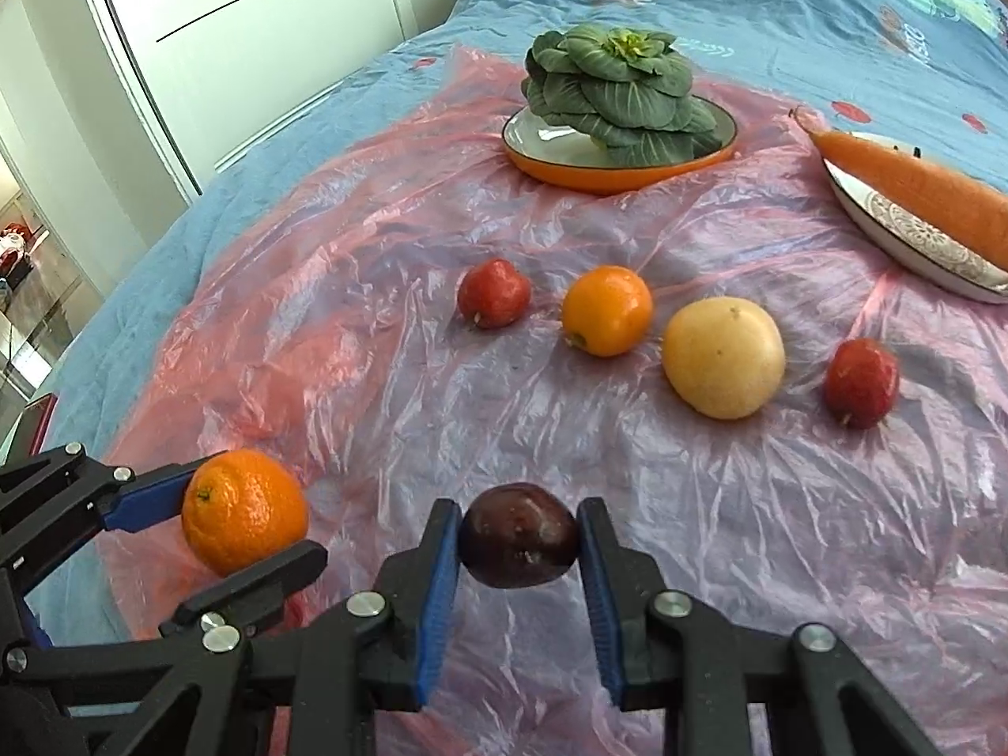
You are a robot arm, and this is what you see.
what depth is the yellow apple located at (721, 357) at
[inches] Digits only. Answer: 6.7
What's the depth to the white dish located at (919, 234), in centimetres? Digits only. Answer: 20.7
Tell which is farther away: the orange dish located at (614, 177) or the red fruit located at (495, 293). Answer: orange dish
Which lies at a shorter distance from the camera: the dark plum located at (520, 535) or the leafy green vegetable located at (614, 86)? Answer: dark plum
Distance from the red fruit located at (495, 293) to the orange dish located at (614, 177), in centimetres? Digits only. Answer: 11.5
